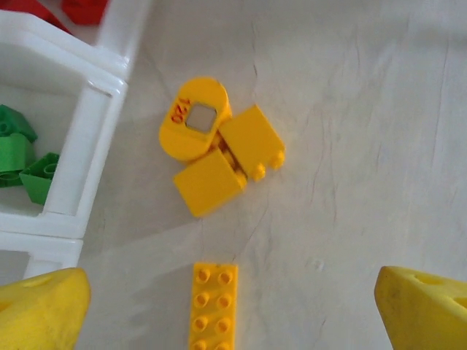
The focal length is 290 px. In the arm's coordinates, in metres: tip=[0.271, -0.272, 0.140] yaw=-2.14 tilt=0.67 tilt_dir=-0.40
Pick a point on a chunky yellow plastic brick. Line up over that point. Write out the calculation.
Chunky yellow plastic brick: pixel (255, 145)
Where the gripper would land: (253, 256)
Offset right in the picture ≈ 0.005 m
Offset up in the picture ≈ 0.076 m
Picture right, in the arm's axes = (cos(yaw), sin(yaw)) = (cos(-2.14), sin(-2.14)) = (-0.539, -0.842)
Picture up, in the arm's axes = (-sin(yaw), cos(yaw)) = (0.842, -0.539)
Move = offset right × picture right + offset up × picture up = 0.005 × (-0.539, -0.842) + 0.076 × (0.842, -0.539) = (0.061, -0.045) m
Target = tip + move = (0.271, -0.272) + (0.061, -0.045) = (0.332, -0.317) m
Length of the move = √(0.061² + (-0.045)²) = 0.076 m
Lined up before the move (within 0.02 m)? 0.076 ≥ 0.02, so no
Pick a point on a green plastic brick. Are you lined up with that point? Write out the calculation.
Green plastic brick: pixel (36, 176)
Where the gripper would land: (253, 256)
Offset right in the picture ≈ -0.160 m
Offset up in the picture ≈ 0.060 m
Picture right, in the arm's axes = (cos(yaw), sin(yaw)) = (cos(-2.14), sin(-2.14)) = (-0.539, -0.842)
Picture up, in the arm's axes = (-sin(yaw), cos(yaw)) = (0.842, -0.539)
Move = offset right × picture right + offset up × picture up = -0.160 × (-0.539, -0.842) + 0.060 × (0.842, -0.539) = (0.137, 0.102) m
Target = tip + move = (0.271, -0.272) + (0.137, 0.102) = (0.408, -0.170) m
Length of the move = √(0.137² + 0.102²) = 0.171 m
Lined up (within 0.02 m)? 0.171 ≥ 0.02, so no
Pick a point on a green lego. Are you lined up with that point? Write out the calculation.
Green lego: pixel (17, 151)
Where the gripper would land: (253, 256)
Offset right in the picture ≈ -0.176 m
Offset up in the picture ≈ 0.080 m
Picture right, in the arm's axes = (cos(yaw), sin(yaw)) = (cos(-2.14), sin(-2.14)) = (-0.539, -0.842)
Picture up, in the arm's axes = (-sin(yaw), cos(yaw)) = (0.842, -0.539)
Move = offset right × picture right + offset up × picture up = -0.176 × (-0.539, -0.842) + 0.080 × (0.842, -0.539) = (0.162, 0.105) m
Target = tip + move = (0.271, -0.272) + (0.162, 0.105) = (0.433, -0.167) m
Length of the move = √(0.162² + 0.105²) = 0.193 m
Lined up (within 0.02 m)? 0.193 ≥ 0.02, so no
